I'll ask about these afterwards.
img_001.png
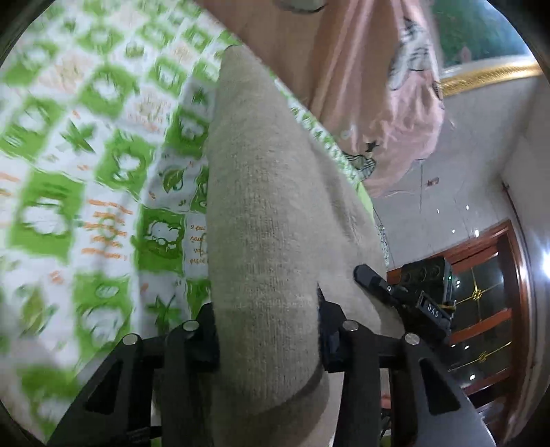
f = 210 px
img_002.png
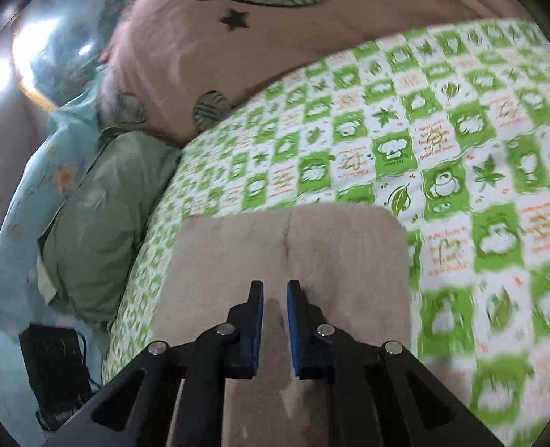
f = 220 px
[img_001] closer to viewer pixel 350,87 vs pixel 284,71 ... Pixel 284,71
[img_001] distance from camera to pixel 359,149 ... 48cm
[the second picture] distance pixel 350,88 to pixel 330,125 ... 7cm
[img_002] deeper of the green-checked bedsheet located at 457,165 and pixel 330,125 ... Pixel 330,125
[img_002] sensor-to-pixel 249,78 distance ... 33cm
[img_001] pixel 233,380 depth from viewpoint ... 6cm
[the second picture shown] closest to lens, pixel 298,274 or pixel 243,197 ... Pixel 298,274
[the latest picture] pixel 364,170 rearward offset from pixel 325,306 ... 6cm
